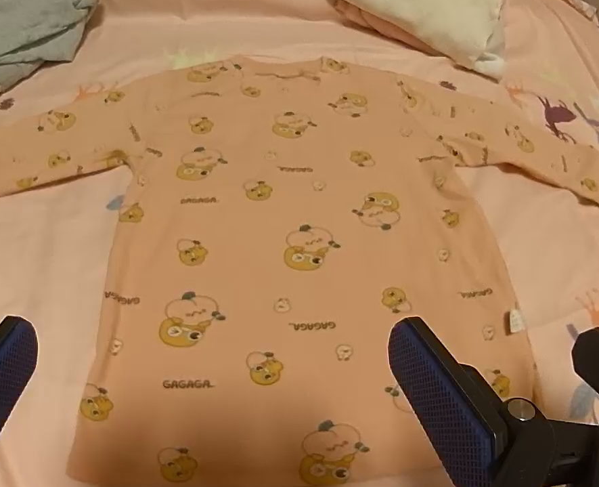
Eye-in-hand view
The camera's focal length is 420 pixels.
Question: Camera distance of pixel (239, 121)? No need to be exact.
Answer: 44cm

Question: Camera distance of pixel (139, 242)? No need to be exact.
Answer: 33cm

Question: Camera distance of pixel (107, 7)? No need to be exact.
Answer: 54cm

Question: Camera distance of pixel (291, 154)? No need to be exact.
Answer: 42cm

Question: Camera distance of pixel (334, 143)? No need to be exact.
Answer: 44cm

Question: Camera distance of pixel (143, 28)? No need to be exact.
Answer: 55cm

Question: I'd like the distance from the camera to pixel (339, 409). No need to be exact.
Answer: 28cm

